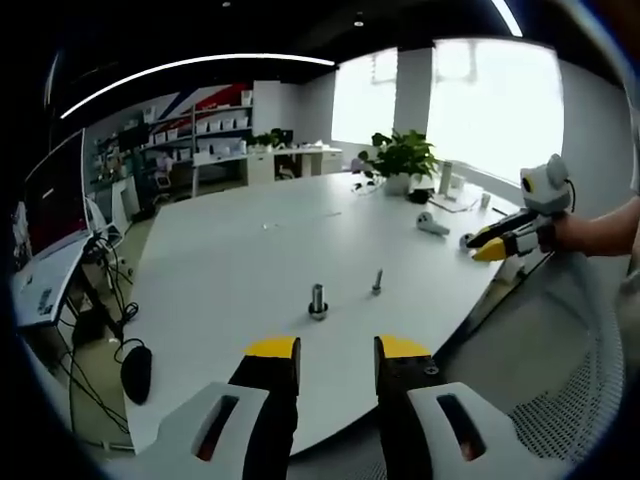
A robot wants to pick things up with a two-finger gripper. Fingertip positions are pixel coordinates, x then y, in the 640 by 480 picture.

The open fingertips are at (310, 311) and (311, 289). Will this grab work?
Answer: Yes

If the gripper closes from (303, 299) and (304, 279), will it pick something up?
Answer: No

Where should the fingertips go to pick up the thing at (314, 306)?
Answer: [[301, 301], [332, 300]]

